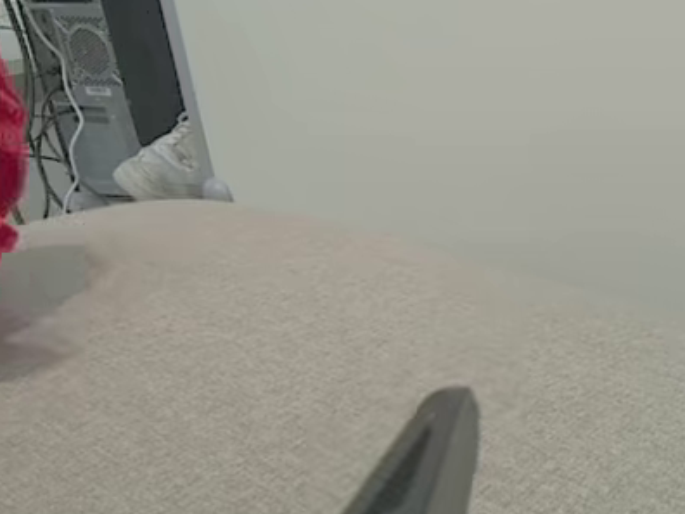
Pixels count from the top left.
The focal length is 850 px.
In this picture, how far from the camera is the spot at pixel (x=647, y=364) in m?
0.304 metres.
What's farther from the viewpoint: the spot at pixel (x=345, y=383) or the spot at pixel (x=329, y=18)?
The spot at pixel (x=329, y=18).
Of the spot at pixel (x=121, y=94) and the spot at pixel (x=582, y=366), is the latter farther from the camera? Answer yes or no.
No.
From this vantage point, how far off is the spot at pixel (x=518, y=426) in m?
0.271 metres.
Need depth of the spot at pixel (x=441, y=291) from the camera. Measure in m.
0.398 metres.
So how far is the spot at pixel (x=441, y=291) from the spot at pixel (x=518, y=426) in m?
0.133 metres.
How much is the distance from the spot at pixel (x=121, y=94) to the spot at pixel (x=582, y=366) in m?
1.239 metres.
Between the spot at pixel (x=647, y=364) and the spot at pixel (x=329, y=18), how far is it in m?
0.604 metres.
